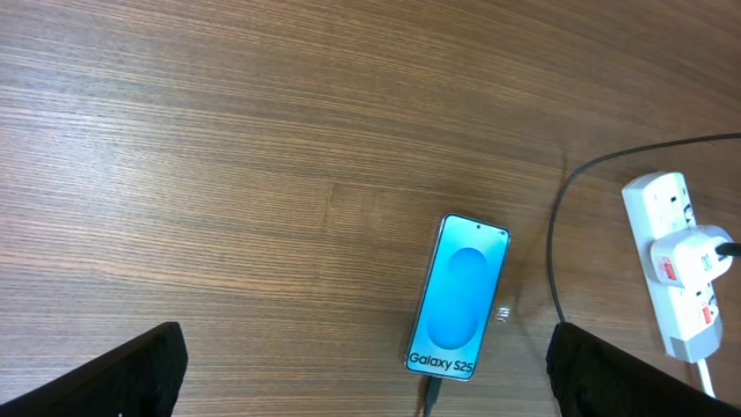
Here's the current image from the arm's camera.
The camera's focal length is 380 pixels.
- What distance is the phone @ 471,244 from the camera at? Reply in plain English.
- From the lens, the phone @ 471,244 is about 34.1 centimeters away.
